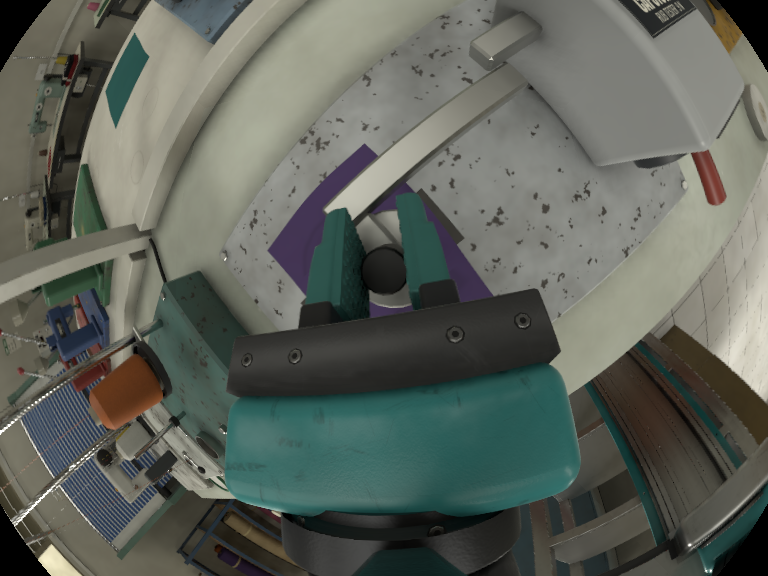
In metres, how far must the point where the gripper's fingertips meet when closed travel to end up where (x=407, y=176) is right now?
0.037

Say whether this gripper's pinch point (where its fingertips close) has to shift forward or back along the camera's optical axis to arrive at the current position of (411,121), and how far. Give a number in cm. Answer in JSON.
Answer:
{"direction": "forward", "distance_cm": 8.0}

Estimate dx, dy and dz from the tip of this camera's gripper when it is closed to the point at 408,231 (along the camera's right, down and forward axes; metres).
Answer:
(0.011, 0.008, -0.032)

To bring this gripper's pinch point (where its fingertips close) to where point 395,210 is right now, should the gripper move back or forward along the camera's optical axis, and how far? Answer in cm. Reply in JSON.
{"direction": "forward", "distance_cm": 2.7}

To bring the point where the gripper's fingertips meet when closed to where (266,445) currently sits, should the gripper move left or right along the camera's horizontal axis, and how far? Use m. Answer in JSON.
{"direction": "left", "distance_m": 0.028}

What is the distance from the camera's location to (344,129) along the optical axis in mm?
223

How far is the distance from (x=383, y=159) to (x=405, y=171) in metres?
0.014

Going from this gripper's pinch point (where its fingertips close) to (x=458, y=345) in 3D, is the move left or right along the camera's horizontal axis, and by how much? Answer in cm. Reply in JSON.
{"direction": "right", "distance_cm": 2.0}

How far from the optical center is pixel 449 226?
0.757 feet

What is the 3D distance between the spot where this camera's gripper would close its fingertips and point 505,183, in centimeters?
15.0

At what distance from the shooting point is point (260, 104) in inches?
9.93

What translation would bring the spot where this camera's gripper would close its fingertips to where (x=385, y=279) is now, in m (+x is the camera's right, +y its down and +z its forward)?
(0.002, 0.025, -0.012)

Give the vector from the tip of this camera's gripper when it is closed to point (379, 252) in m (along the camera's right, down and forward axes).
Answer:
(0.000, 0.013, -0.015)

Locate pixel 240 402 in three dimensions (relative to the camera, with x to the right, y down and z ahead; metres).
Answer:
(-0.042, 0.033, 0.064)

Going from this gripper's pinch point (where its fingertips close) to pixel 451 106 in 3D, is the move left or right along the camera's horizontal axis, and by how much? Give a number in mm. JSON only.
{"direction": "right", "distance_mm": 40}

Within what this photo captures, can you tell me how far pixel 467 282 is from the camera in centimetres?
24.2

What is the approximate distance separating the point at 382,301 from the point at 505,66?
0.174m

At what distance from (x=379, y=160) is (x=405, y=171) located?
0.016 meters

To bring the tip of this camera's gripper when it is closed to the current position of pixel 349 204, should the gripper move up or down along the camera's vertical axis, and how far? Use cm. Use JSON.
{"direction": "up", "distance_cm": 1.8}

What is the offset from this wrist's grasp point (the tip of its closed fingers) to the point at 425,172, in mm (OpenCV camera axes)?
(39, -75, 92)
